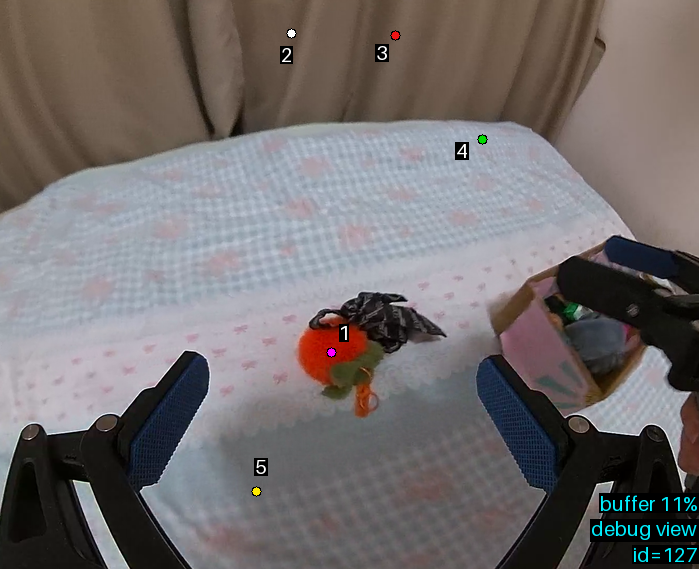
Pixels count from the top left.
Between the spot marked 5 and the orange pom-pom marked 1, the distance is 16.5 cm.
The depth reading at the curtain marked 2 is 51.9 cm.
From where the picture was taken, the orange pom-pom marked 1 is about 31.6 cm away.
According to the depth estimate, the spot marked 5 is 26.0 cm from the camera.
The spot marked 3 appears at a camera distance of 56.6 cm.
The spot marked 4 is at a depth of 65.3 cm.
